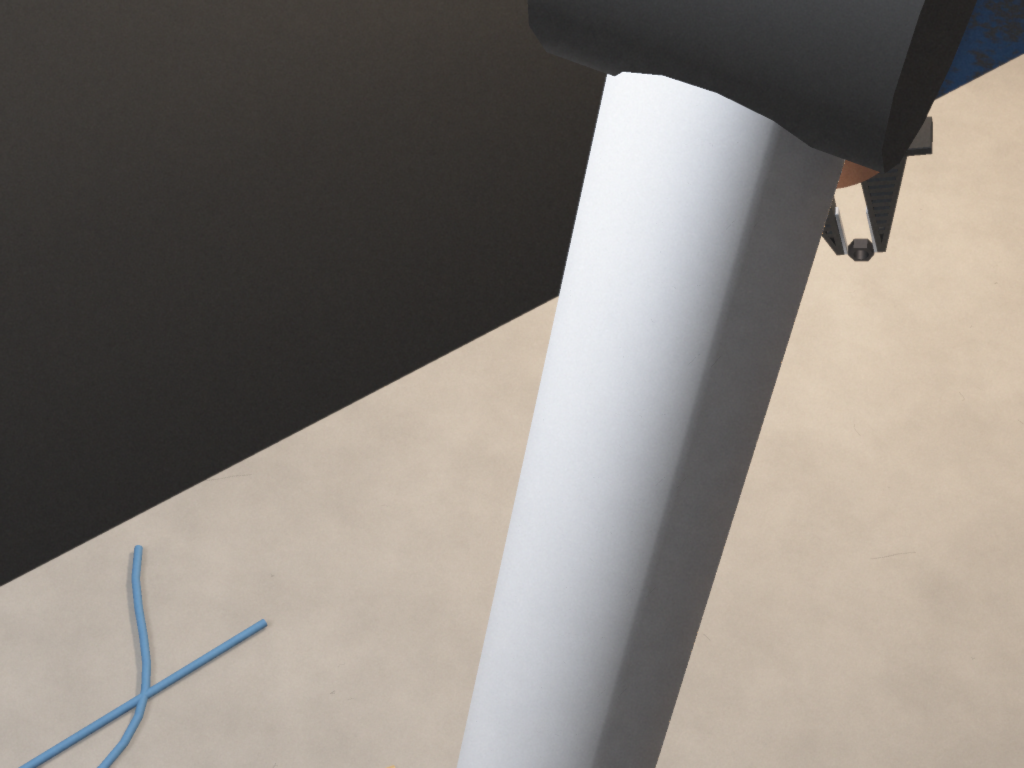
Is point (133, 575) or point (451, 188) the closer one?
point (133, 575)

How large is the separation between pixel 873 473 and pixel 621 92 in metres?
0.701

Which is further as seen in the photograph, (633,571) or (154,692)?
(154,692)

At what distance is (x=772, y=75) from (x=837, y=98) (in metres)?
0.020

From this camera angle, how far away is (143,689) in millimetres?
1004

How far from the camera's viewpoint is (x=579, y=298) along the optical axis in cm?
56.2

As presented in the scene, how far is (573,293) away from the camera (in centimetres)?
56.5

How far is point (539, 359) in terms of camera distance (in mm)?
1229

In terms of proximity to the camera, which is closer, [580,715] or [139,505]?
[580,715]

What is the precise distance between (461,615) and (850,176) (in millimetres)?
390

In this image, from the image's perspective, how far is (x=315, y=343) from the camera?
1.548m

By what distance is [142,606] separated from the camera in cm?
104.8

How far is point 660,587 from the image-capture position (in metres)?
0.606

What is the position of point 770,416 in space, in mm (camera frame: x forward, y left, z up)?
(1204, -185, -23)

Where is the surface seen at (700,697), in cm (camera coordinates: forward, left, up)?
(103.2, -11.6, -19.2)

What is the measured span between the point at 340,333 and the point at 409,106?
0.240 meters

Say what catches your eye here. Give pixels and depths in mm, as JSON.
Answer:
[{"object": "nut", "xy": [861, 250], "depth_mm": 952}]

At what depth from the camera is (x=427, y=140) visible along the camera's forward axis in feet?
4.852
